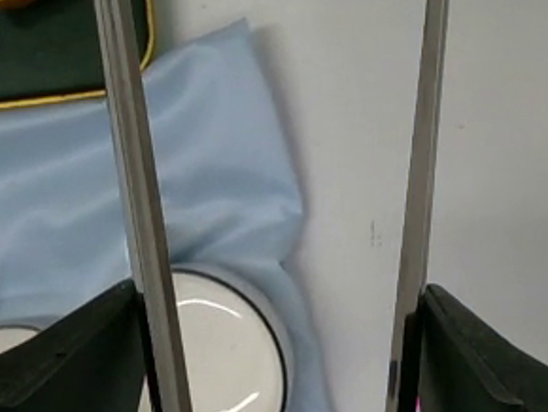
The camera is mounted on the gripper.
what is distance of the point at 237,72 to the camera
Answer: About 37.7 centimeters.
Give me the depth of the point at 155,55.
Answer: About 40.6 centimeters.
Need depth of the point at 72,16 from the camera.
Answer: About 40.4 centimeters.
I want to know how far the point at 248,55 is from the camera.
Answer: About 37.6 centimeters.
